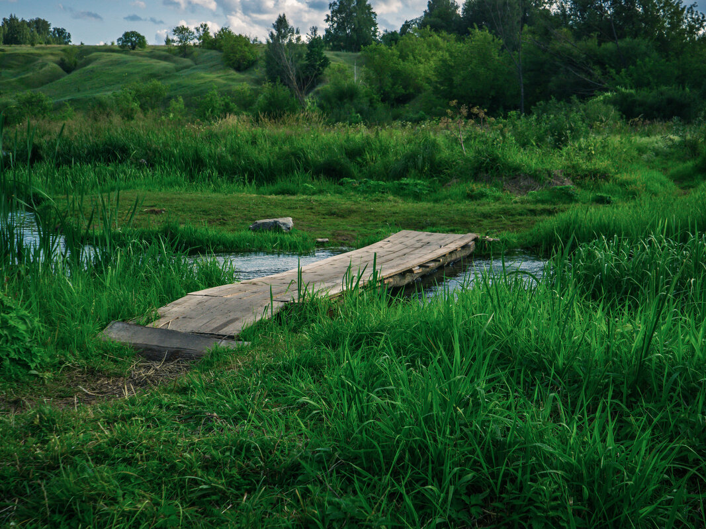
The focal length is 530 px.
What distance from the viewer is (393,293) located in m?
5.13

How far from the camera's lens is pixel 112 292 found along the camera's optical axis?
3.84 m

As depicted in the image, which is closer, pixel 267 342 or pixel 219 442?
pixel 219 442

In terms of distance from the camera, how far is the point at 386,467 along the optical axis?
6.28 feet

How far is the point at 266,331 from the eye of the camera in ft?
11.5

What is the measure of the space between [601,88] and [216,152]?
2779cm

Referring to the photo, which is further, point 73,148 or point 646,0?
point 646,0

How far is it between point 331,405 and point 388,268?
9.56 ft

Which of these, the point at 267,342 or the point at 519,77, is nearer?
the point at 267,342

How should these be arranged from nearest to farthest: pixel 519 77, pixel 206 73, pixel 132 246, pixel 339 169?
pixel 132 246 < pixel 339 169 < pixel 519 77 < pixel 206 73

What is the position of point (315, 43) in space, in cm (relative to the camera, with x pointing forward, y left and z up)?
(4892, 348, 2041)

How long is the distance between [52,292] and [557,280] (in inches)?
130

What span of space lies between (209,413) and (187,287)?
2400 millimetres

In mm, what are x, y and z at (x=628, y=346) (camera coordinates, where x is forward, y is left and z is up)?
(2459, -1282, -380)

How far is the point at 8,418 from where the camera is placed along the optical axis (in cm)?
232

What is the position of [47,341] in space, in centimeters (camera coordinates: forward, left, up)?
(310, 178, -45)

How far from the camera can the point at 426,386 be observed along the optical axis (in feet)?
6.89

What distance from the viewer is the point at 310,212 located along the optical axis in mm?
9049

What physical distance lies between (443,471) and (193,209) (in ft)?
25.3

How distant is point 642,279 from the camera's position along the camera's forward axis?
378cm

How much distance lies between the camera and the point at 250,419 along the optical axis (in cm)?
227

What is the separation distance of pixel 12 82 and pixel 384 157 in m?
78.4

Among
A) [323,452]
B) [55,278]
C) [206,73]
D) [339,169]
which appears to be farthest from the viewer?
[206,73]
